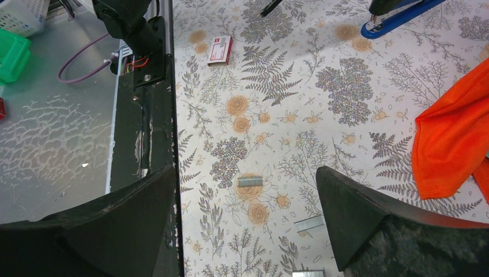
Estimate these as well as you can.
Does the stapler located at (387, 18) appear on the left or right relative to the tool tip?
I'd say right.
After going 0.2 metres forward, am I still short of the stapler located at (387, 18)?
yes
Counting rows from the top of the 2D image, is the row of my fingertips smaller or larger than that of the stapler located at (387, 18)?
The row number is larger for the fingertips.
